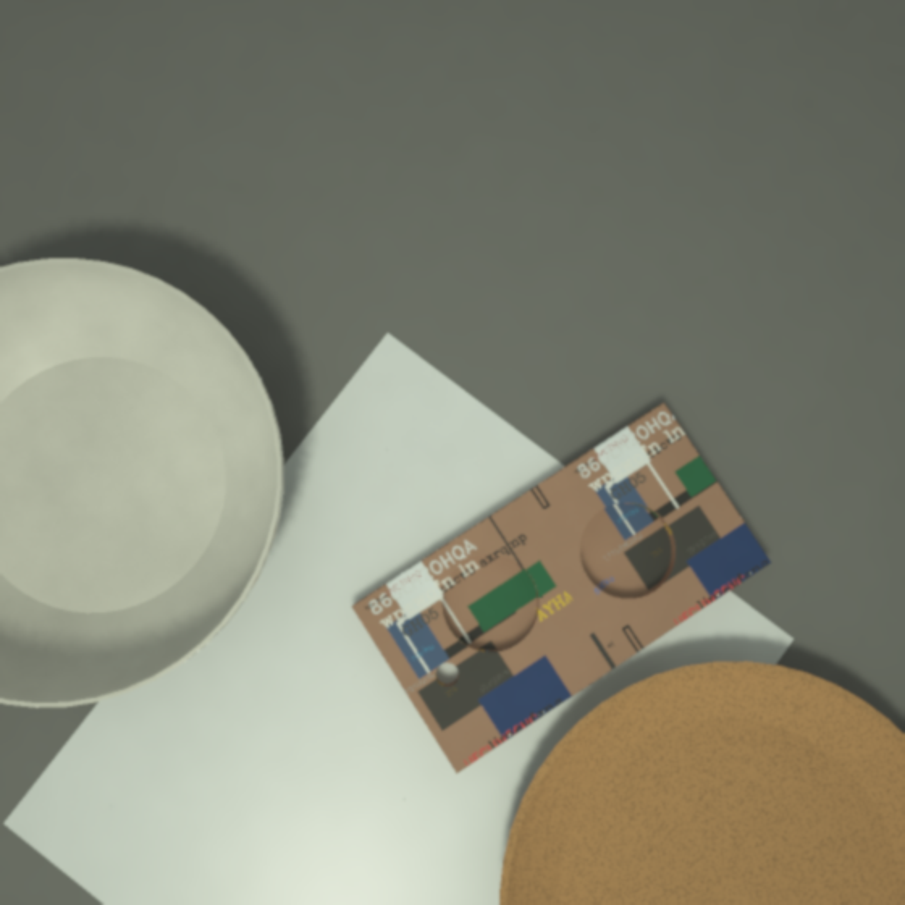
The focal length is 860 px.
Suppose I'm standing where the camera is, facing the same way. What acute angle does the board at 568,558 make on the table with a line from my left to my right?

around 33 deg

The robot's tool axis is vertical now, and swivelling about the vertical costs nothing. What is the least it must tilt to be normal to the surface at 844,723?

around 28 deg

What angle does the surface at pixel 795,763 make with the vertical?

around 90 deg

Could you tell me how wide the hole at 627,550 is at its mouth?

around 5 cm

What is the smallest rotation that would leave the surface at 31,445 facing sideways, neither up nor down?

around 90 deg

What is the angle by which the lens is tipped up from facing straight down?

around 5 deg

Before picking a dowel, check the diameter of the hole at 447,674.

around 1 cm

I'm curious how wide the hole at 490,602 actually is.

around 5 cm

